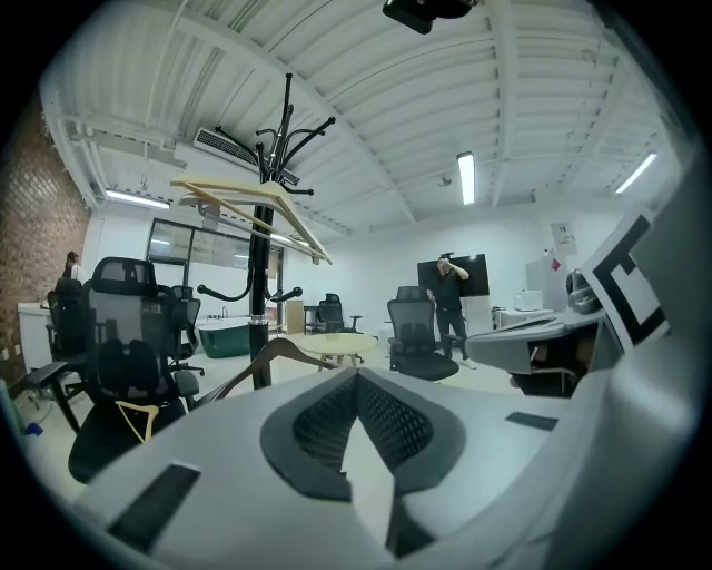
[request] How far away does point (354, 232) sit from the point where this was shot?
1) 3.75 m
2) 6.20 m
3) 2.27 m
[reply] 2) 6.20 m
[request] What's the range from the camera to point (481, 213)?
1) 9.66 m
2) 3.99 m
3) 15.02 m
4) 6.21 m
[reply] 2) 3.99 m
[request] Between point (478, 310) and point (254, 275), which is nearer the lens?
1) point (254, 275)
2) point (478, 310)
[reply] 1) point (254, 275)
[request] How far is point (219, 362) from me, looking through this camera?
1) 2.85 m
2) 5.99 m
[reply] 1) 2.85 m
